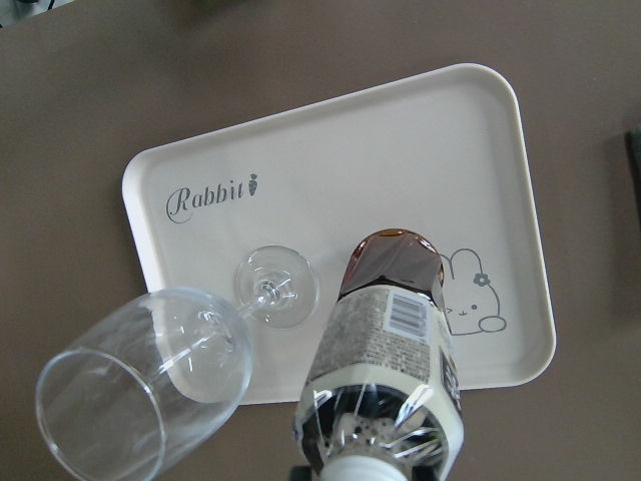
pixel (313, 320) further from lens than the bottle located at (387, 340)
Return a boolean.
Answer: True
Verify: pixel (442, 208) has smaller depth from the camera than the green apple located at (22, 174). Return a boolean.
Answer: No green apple in view.
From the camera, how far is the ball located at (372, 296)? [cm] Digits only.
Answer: No ball in view.
